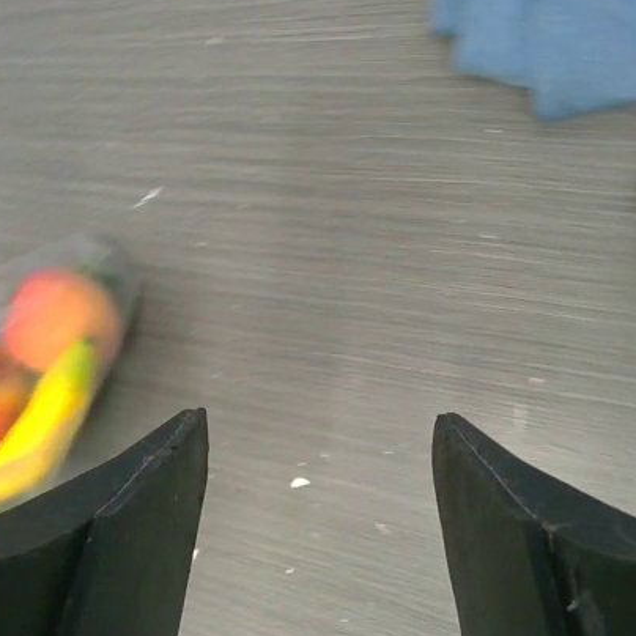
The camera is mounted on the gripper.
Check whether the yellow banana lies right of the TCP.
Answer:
No
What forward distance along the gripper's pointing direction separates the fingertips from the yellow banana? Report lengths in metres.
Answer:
About 0.113 metres
